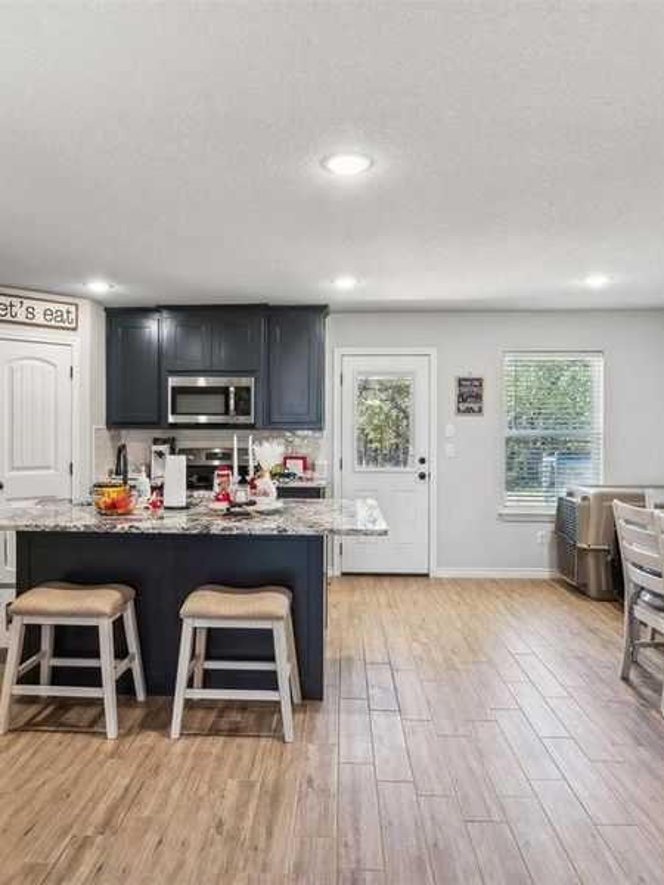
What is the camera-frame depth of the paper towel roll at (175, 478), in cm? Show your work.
Opposite edges: (175, 454), (175, 509)
True size parallel to the image plane ≈ 29.1 cm
Apparent size = 509 − 454 = 55 px
Focal length ≈ 630 px
Depth = focal length × true size / apparent size = 630 × 29.1 / 55 = 333.3 cm
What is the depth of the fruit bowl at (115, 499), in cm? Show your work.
Opposite edges: (93, 500), (133, 500)
True size parallel to the image plane ≈ 19.7 cm
Apparent size = 133 − 93 = 40 px
Depth = focal length × true size / apparent size = 630 × 19.7 / 40 = 310.3 cm
